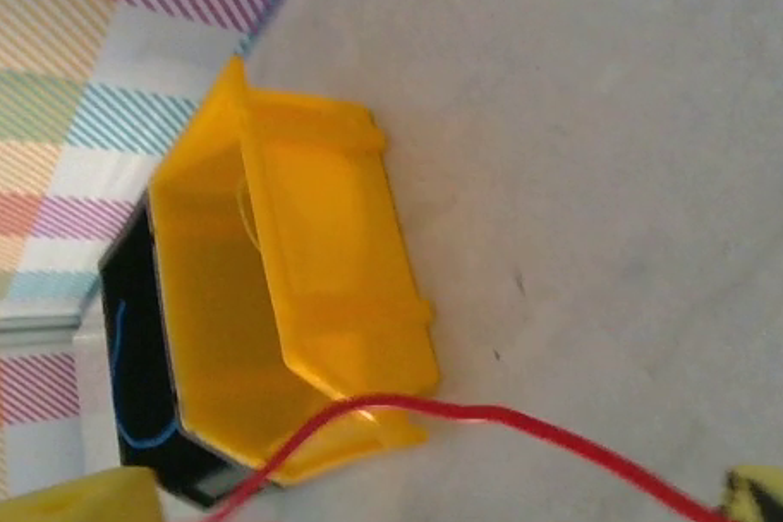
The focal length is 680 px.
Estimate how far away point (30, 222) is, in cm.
65.5
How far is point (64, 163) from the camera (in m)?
0.579
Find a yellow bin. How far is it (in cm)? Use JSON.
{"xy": [296, 313], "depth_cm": 26.0}
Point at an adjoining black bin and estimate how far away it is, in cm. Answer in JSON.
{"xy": [189, 469], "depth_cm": 43.5}
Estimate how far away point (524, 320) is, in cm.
26.8
